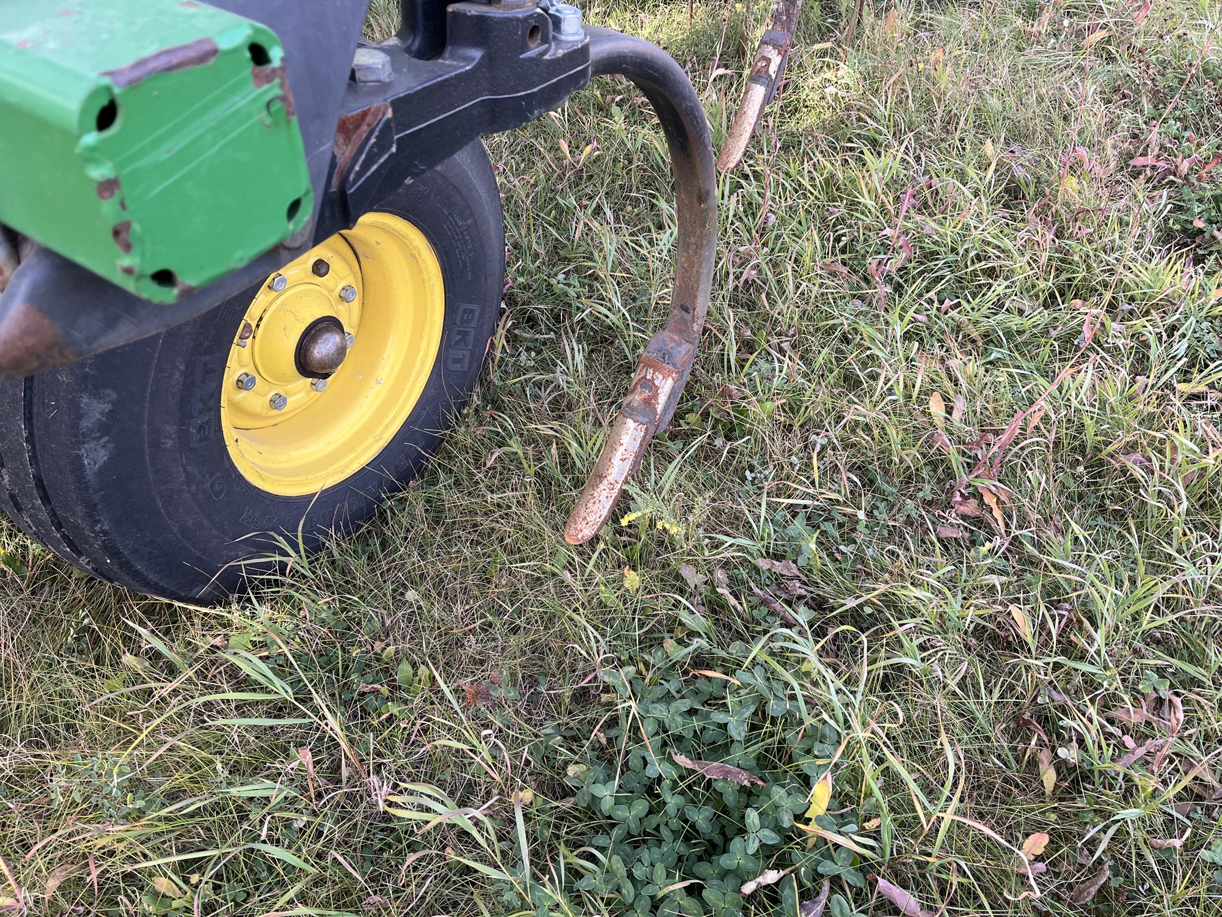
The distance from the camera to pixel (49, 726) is 1.35 meters.
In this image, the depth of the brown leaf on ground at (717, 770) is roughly 1.25 meters.
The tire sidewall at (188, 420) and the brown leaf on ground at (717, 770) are 0.71 meters apart.
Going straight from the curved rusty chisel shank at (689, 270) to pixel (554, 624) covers 0.52 meters.
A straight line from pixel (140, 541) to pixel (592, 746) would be 0.57 meters long.
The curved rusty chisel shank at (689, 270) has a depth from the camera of 1.57 meters.
